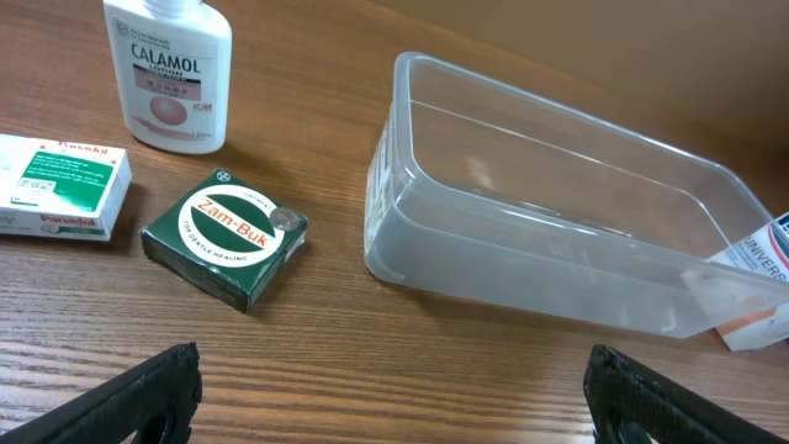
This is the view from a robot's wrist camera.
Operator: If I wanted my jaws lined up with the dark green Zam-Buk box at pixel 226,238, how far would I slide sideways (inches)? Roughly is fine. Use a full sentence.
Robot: In the left-right direction, the dark green Zam-Buk box at pixel 226,238 is displaced from the claw by 4 in left.
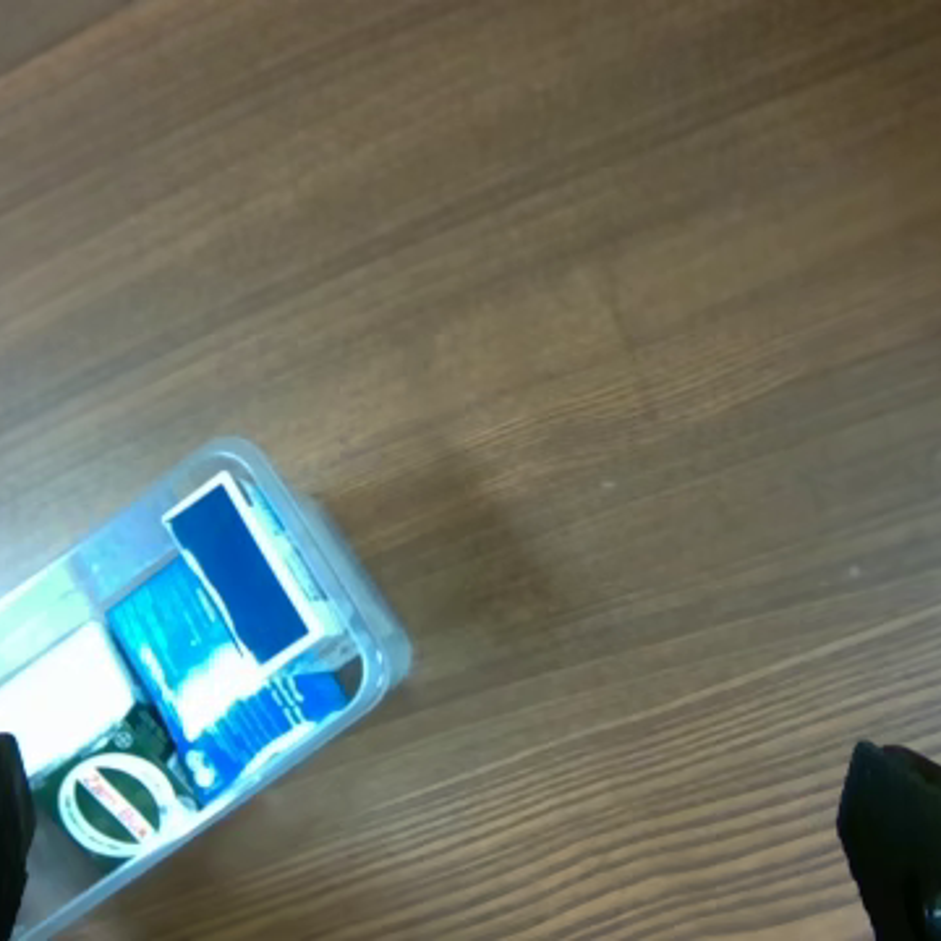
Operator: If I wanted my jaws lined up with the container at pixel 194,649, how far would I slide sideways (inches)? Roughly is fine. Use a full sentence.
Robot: In the left-right direction, the container at pixel 194,649 is displaced from the claw by 5 in left.
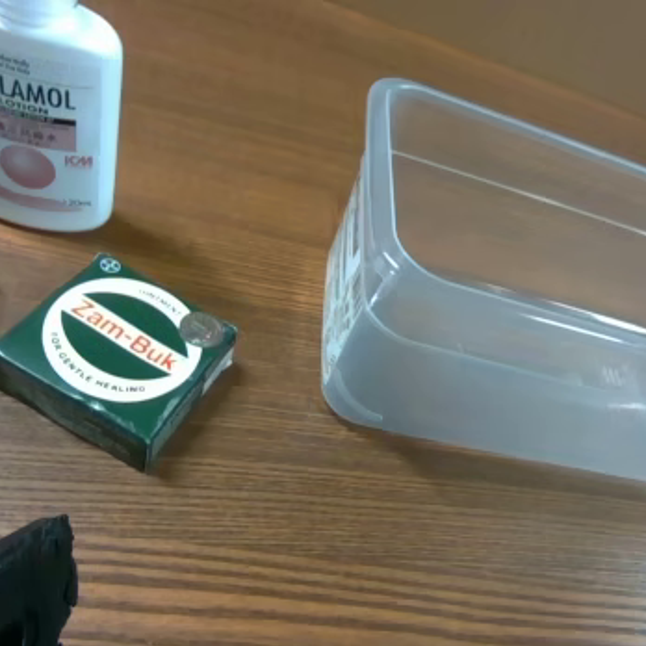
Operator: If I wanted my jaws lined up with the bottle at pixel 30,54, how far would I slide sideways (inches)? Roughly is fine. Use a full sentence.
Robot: In the left-right direction, the bottle at pixel 30,54 is displaced from the claw by 5 in left.
